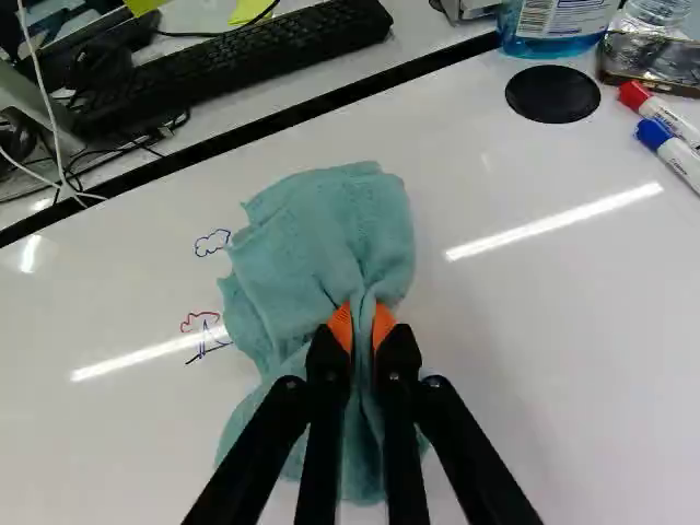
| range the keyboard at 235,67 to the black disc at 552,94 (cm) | 36.8 |
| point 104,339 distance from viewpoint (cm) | 25.0 |
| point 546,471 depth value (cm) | 15.8 |
